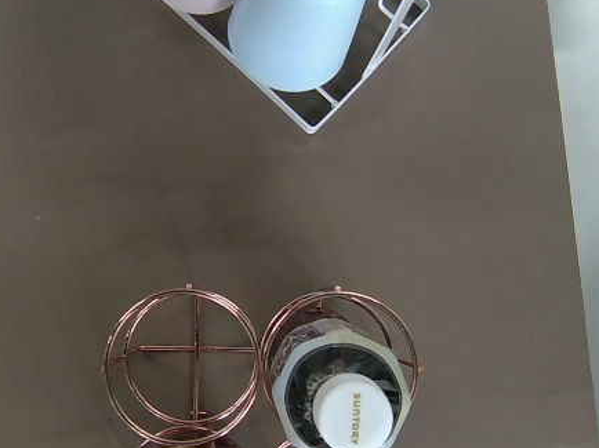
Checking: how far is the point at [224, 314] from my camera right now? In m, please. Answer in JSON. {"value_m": 0.456}
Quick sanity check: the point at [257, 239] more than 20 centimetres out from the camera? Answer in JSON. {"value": true}
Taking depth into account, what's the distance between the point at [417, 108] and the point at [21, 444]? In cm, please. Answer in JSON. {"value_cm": 37.4}
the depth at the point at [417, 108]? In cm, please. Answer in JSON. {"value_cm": 48.5}
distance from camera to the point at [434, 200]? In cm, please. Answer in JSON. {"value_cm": 47.9}
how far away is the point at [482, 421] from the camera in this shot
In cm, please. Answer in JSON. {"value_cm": 46.4}
